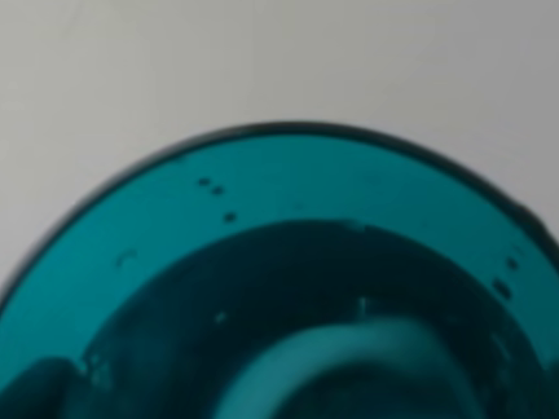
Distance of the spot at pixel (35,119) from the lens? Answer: 8.0 inches
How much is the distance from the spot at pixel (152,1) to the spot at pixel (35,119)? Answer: 1.7 inches
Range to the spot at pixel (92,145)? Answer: 7.7 inches
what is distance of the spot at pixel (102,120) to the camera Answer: 7.8 inches
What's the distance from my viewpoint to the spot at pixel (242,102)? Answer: 7.6 inches
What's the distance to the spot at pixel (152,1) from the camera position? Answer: 8.2 inches
